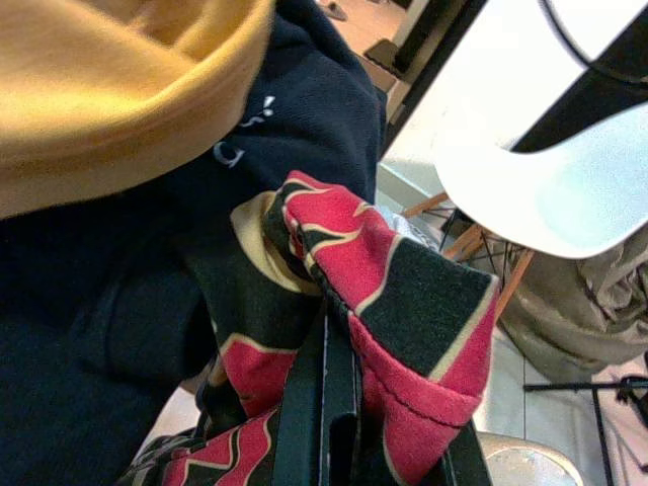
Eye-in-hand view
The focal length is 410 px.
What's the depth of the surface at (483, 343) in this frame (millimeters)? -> 63
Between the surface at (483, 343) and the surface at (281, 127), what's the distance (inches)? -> 5.0
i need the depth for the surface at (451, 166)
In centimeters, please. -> 100.1
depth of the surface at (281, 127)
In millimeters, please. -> 165
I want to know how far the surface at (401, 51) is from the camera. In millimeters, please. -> 1173
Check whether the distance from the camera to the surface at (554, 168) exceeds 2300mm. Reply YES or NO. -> NO
